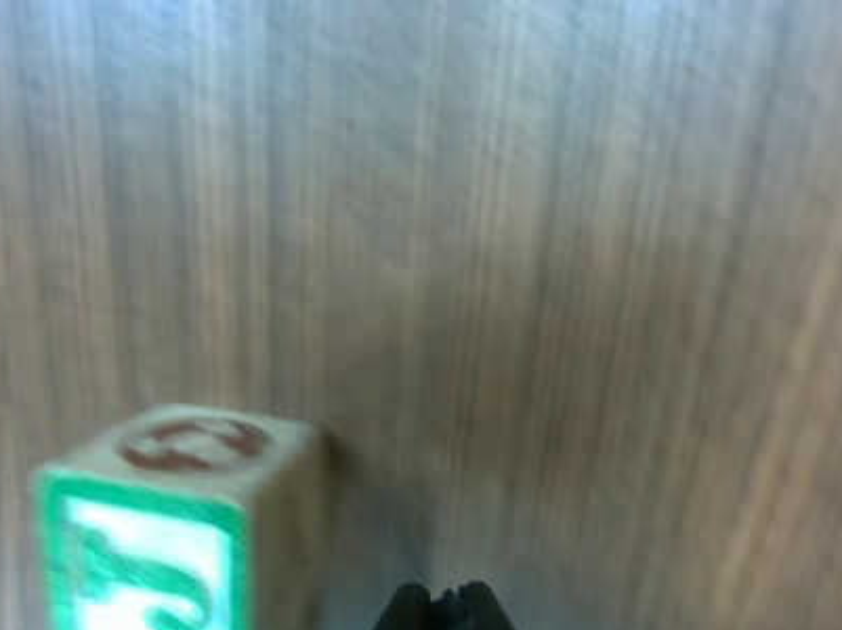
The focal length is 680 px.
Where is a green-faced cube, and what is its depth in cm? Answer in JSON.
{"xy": [183, 500], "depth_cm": 8.6}
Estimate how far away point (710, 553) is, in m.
0.108
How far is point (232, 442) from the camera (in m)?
0.102
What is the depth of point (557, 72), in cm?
9.4
